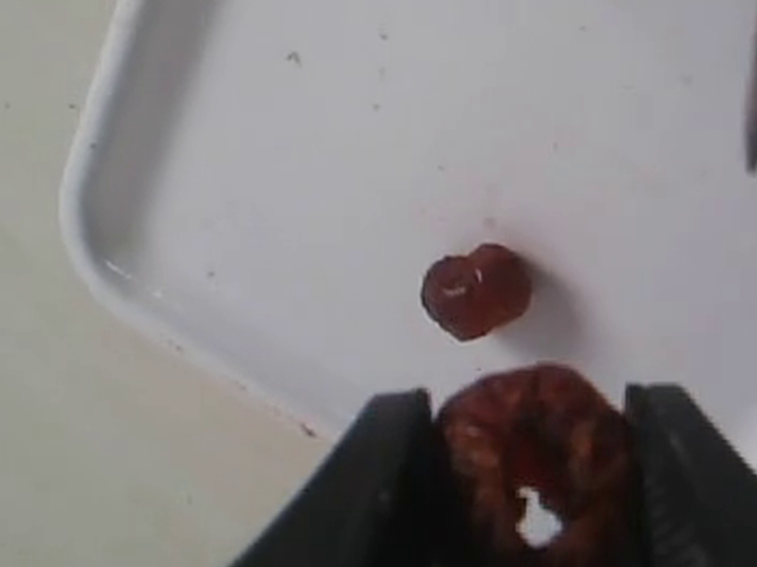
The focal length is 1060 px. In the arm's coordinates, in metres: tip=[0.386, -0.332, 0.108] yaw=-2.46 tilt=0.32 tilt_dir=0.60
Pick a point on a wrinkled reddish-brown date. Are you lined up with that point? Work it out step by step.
Wrinkled reddish-brown date: at (531, 427)
Spot straight below the gripper: (526, 467)
Error right in the picture ≈ 0.003 m
Error up in the picture ≈ 0.010 m
Picture right, in the arm's axes = (cos(yaw), sin(yaw)) = (cos(-2.46), sin(-2.46)) = (-0.777, -0.630)
Picture up, in the arm's axes = (-sin(yaw), cos(yaw)) = (0.630, -0.777)
Move = error right · picture right + error up · picture up = 0.003 · (-0.777, -0.630) + 0.010 · (0.630, -0.777) = (0.004, -0.010) m
Goal = tip + move = (0.386, -0.332) + (0.004, -0.010) = (0.390, -0.342) m
Length of the move = √(0.004² + (-0.010)²) = 0.011 m
Lined up (within 0.02 m)? 0.011 < 0.02, so yes
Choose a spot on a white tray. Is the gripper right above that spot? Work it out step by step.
White tray: at (436, 7)
Spot straight below the gripper: (526, 467)
Error right in the picture ≈ -0.059 m
Error up in the picture ≈ 0.029 m
Picture right, in the arm's axes = (cos(yaw), sin(yaw)) = (cos(-2.46), sin(-2.46)) = (-0.777, -0.630)
Picture up, in the arm's axes = (-sin(yaw), cos(yaw)) = (0.630, -0.777)
Move = error right · picture right + error up · picture up = -0.059 · (-0.777, -0.630) + 0.029 · (0.630, -0.777) = (0.064, 0.015) m
Goal = tip + move = (0.386, -0.332) + (0.064, 0.015) = (0.450, -0.317) m
Length of the move = √(0.064² + 0.015²) = 0.066 m
Lined up (within 0.02 m)? 0.066 ≥ 0.02, so no
